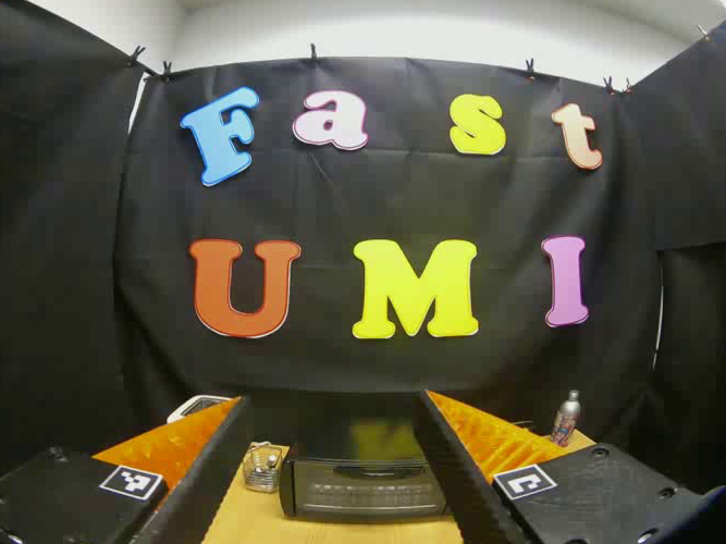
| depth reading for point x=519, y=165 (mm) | 877 |
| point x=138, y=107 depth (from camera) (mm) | 793 |
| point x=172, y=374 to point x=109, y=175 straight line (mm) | 664 |
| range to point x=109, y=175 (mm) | 744 |
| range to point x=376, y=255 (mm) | 860 |
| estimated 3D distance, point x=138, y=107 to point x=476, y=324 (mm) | 1223 |
